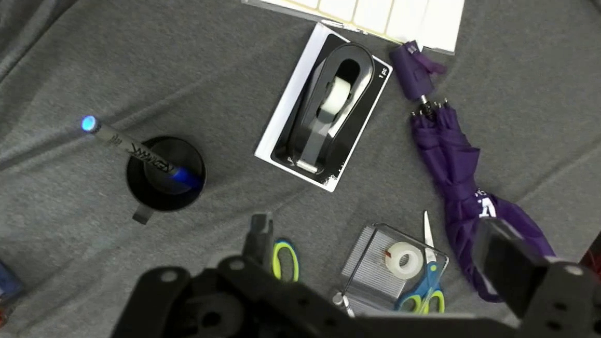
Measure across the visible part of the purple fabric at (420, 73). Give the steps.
True span: about 7.5 cm
Edges: (406, 43), (430, 92)
Apparent span = sqrt((430 - 406)^2 + (92 - 43)^2) = 55 px
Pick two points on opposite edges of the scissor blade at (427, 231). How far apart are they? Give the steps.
True span: about 5.8 cm
Edges: (425, 211), (429, 246)
Apparent span = sqrt((429 - 425)^2 + (246 - 211)^2) = 35 px
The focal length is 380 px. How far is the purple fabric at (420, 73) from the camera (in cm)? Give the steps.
Depth = focal length * true span / apparent span = 380 * 7.5 / 55 = 51.8 cm
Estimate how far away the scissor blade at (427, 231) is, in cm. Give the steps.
Depth = focal length * true span / apparent span = 380 * 5.8 / 35 = 63.0 cm
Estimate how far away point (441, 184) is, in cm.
56.1
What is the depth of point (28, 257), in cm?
48.8
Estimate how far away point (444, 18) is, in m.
0.558
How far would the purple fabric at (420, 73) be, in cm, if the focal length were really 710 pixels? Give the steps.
Depth = focal length * true span / apparent span = 710 * 7.5 / 55 = 96.8 cm
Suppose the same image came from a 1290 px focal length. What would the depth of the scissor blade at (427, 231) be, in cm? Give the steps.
Depth = focal length * true span / apparent span = 1290 * 5.8 / 35 = 213.8 cm
